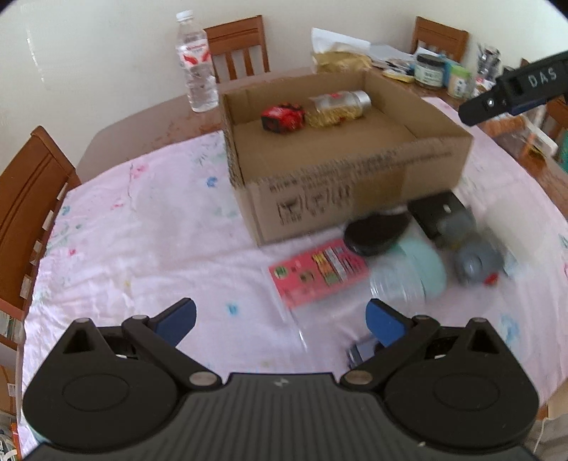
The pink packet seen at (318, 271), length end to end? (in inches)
Around 2.9 in.

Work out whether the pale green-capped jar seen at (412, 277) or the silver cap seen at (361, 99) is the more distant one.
The silver cap.

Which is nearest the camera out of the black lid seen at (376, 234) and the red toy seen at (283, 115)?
The black lid.

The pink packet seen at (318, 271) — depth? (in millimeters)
Around 216 mm.

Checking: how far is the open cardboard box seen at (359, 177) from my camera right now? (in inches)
Around 8.3 in.

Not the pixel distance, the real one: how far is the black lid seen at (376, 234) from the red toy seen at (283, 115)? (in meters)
Around 0.212 m.

